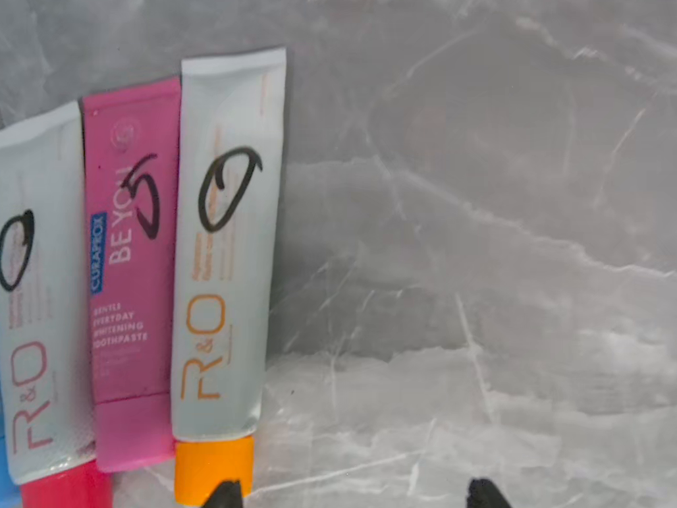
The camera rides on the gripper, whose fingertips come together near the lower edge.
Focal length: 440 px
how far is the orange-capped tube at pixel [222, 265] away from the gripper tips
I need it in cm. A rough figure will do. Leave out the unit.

10

